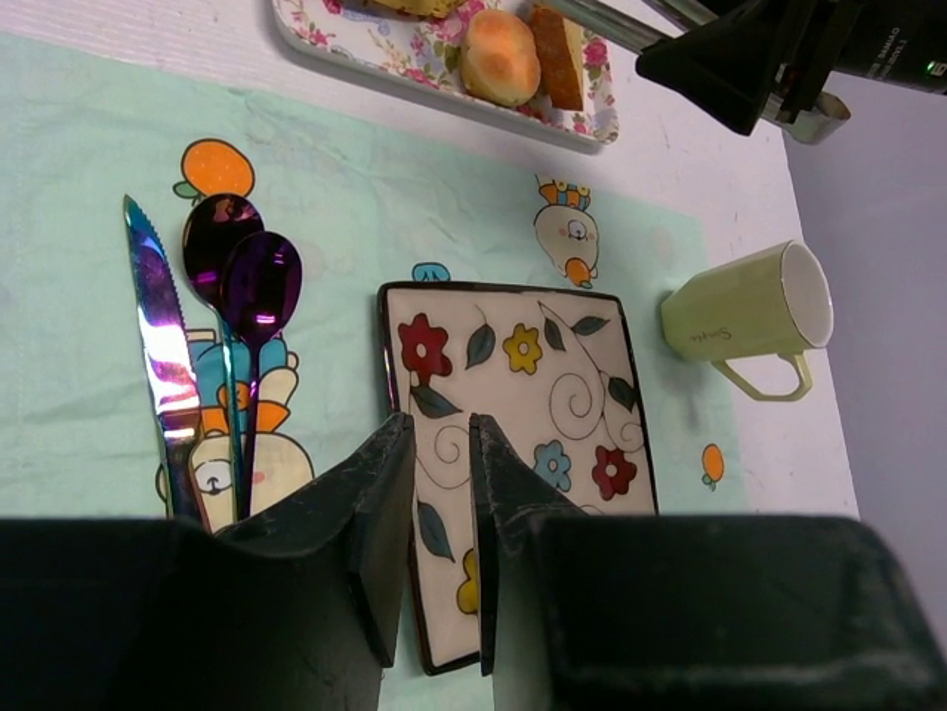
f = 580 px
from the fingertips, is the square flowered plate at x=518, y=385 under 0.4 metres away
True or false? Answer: true
